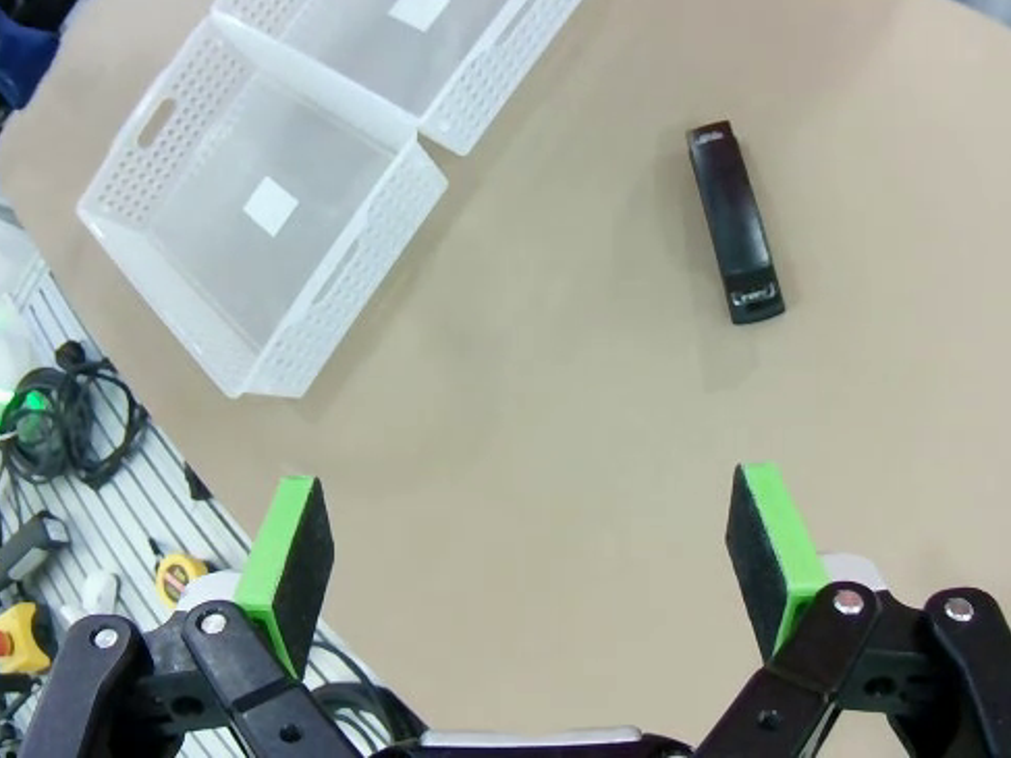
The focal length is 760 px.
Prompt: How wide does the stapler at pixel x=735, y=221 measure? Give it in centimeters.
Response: Best guess: 3.0 cm.

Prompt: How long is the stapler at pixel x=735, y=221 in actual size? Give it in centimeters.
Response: Approximately 11.9 cm.

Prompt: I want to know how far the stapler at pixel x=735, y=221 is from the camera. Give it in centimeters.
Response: Close to 41.2 cm.

